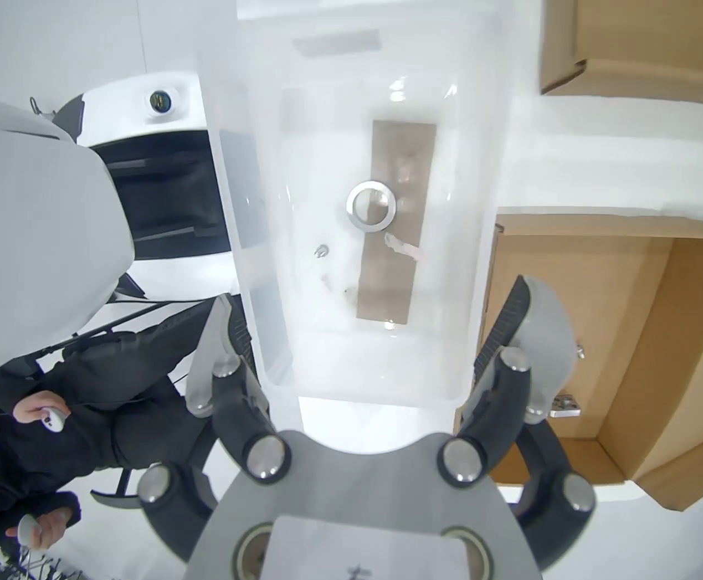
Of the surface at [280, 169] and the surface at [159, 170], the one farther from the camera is the surface at [159, 170].
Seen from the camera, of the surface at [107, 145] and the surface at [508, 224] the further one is the surface at [107, 145].
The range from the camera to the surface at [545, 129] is 218 mm.
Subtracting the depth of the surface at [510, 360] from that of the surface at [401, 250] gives 208 mm.
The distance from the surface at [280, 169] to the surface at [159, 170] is 571 mm.
